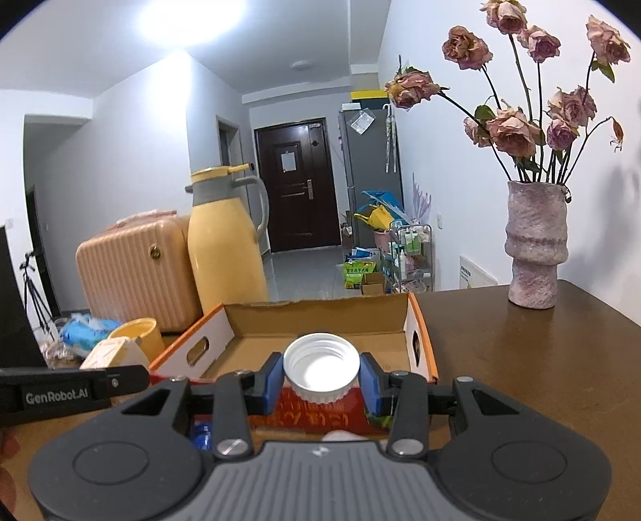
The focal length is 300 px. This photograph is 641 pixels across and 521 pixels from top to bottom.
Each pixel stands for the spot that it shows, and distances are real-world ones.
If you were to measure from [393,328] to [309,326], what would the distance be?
0.461ft

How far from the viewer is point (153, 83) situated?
2368mm

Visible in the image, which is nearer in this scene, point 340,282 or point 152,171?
point 152,171

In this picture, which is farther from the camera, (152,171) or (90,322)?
(152,171)

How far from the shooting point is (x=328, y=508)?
0.118ft

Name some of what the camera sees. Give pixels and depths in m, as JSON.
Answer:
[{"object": "white screw lid", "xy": [320, 367], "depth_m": 0.138}, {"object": "brown table", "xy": [521, 360], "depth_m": 0.334}]

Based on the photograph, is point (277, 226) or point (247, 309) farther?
point (277, 226)

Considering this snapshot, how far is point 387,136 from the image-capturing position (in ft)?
9.256

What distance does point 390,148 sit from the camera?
2.850m

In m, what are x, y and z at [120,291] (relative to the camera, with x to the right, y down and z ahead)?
(-0.430, 0.057, 0.535)

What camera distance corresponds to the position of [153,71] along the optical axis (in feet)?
7.655

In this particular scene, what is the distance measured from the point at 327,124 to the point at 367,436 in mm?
4738

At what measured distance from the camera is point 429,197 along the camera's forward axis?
1.953m

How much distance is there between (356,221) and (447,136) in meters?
1.705

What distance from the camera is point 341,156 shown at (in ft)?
14.736

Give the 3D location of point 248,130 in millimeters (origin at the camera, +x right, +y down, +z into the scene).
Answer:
(-1143, -2115, 4404)

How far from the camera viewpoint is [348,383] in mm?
126
